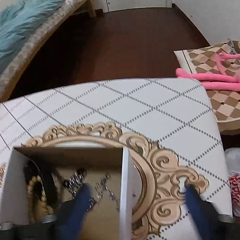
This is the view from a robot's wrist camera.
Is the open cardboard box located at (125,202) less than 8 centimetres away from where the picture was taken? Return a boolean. false
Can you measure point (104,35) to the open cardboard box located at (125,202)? 160.6 centimetres
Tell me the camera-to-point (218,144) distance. 22.0 centimetres
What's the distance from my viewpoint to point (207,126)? 24.1 centimetres
